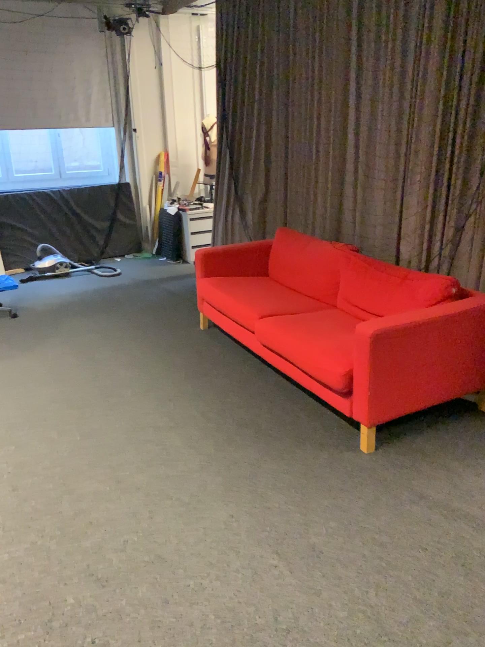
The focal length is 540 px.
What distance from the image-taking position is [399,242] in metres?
3.54

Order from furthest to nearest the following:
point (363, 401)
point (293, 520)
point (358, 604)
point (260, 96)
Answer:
1. point (260, 96)
2. point (363, 401)
3. point (293, 520)
4. point (358, 604)

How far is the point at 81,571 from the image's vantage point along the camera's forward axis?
6.33 feet

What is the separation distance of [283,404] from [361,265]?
1.02 m

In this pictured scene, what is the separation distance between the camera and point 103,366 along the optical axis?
362cm

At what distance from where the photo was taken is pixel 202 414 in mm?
2979

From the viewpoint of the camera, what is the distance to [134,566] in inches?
76.6

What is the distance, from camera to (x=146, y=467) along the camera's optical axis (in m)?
2.52

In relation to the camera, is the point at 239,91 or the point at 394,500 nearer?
the point at 394,500

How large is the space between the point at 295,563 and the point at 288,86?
374 cm

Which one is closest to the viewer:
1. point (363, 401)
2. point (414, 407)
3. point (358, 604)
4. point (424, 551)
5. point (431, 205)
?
point (358, 604)

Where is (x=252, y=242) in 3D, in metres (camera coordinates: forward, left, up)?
(4.34, -0.09, 0.59)

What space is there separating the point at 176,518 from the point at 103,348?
197 cm

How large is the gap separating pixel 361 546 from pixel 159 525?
2.59 feet

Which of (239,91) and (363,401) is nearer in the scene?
(363,401)

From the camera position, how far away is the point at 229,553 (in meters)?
1.99

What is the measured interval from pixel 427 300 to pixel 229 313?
1.36 metres

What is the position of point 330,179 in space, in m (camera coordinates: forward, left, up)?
(4.16, -0.69, 1.06)

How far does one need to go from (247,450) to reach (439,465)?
2.93ft

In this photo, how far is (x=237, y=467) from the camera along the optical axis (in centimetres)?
250

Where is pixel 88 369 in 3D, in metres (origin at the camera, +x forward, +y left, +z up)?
(3.58, 1.02, -0.35)

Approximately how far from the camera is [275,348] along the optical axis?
124 inches
